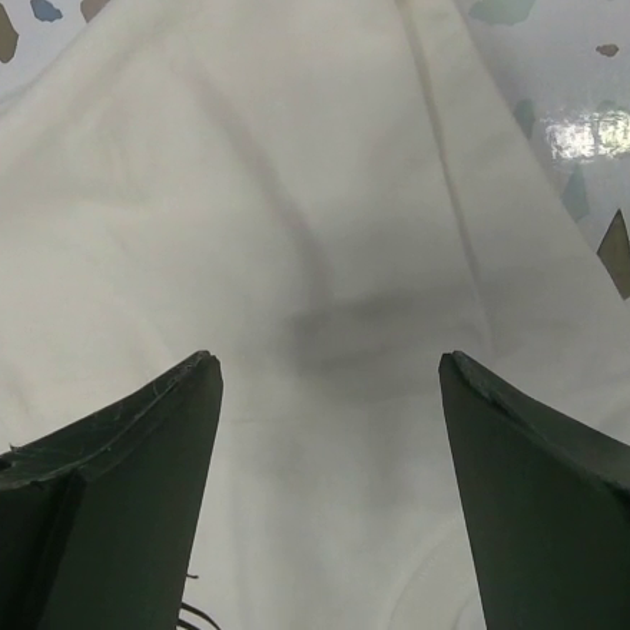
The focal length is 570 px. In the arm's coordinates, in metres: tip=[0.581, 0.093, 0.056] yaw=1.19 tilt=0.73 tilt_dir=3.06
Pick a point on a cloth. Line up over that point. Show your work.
Cloth: at (272, 171)
Where the gripper would land: (356, 331)
Gap right in the image ~ -0.027 m
Gap up in the image ~ 0.051 m
Image right, in the arm's axes = (cos(yaw), sin(yaw)) = (cos(1.19), sin(1.19)) = (0.372, 0.928)
Image up, in the arm's axes = (-sin(yaw), cos(yaw)) = (-0.928, 0.372)
Move = gap right * image right + gap up * image up = -0.027 * (0.372, 0.928) + 0.051 * (-0.928, 0.372) = (-0.057, -0.006) m
New position = tip + move = (0.581, 0.093) + (-0.057, -0.006) = (0.524, 0.087) m
Length of the move = sqrt((-0.057)**2 + (-0.006)**2) = 0.057 m
Lined up before moving (within 0.02 m)? 0.057 >= 0.02, so no
